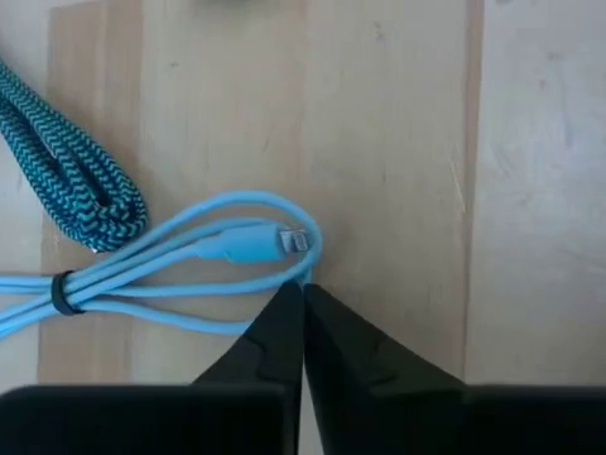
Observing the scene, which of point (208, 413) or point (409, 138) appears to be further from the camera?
point (409, 138)

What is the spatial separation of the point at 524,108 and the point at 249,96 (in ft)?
0.21

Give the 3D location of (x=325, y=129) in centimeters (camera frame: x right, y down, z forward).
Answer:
(0.5, -2.4, 10.3)

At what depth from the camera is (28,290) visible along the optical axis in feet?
0.41

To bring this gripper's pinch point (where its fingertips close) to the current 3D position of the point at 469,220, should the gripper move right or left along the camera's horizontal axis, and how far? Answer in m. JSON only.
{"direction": "right", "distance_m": 0.038}

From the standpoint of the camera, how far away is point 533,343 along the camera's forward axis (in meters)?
0.10

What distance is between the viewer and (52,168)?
4.31 inches

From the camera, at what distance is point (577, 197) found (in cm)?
9.5

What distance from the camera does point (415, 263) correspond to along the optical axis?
0.332 feet

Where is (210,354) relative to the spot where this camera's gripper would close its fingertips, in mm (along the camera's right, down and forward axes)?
(-26, 17, 4)

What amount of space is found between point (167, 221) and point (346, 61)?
0.206 feet

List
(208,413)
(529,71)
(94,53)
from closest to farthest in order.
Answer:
(208,413) < (529,71) < (94,53)

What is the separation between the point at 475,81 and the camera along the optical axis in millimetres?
98

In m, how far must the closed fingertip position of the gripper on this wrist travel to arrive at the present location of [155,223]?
0.05

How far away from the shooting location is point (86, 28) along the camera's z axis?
11.7 cm

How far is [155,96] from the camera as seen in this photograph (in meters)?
0.11

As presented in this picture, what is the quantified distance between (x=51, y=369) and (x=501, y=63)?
0.15 metres

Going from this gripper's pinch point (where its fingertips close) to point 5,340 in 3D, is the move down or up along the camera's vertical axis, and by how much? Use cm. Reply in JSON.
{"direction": "down", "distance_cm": 1.9}

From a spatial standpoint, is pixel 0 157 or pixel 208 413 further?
pixel 0 157

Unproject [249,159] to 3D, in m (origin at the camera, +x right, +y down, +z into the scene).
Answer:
(-0.014, -0.018, 0.108)

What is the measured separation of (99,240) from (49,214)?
17mm

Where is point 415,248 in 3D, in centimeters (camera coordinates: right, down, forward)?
(2.7, 0.5, 10.1)

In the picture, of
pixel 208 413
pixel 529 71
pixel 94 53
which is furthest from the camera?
pixel 94 53

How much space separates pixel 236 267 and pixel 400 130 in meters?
0.05

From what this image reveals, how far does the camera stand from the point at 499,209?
0.10 metres

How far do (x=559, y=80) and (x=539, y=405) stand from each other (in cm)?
8.3

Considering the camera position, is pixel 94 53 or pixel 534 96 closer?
pixel 534 96
